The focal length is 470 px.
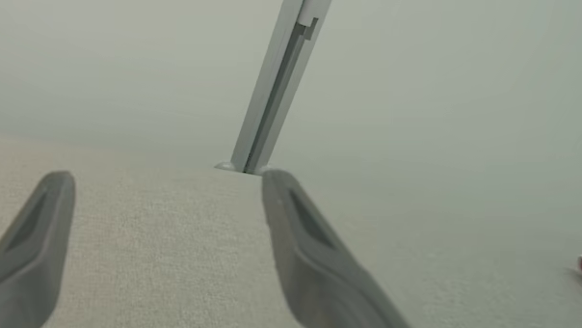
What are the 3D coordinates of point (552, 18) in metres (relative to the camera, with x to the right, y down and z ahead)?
(0.404, -0.230, 0.846)

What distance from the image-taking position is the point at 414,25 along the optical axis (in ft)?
2.580

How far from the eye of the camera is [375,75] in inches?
31.83

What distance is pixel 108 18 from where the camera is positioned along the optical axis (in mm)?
625

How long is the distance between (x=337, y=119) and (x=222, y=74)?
21.7cm

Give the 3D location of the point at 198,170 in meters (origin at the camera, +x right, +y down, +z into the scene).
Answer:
(-0.090, 0.006, 0.459)

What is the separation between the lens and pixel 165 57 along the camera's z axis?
2.230 ft

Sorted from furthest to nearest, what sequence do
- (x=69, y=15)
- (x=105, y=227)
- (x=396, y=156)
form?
(x=396, y=156), (x=69, y=15), (x=105, y=227)

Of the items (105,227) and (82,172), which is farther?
(82,172)

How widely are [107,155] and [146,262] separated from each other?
160 millimetres

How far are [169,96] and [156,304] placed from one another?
1.612 feet

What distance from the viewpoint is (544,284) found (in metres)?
0.487

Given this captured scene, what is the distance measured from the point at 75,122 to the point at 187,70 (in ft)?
0.625

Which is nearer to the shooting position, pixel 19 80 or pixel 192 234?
pixel 192 234

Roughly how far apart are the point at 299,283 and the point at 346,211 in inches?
15.66

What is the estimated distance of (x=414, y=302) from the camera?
0.374 metres

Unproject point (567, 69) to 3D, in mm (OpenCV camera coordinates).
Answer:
(450, -158, 901)

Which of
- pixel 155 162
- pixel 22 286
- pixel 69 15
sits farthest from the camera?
pixel 69 15

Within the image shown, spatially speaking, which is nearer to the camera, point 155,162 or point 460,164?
point 155,162

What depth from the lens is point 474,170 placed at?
37.59 inches

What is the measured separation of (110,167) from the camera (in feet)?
1.309

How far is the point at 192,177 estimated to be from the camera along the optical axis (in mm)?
437
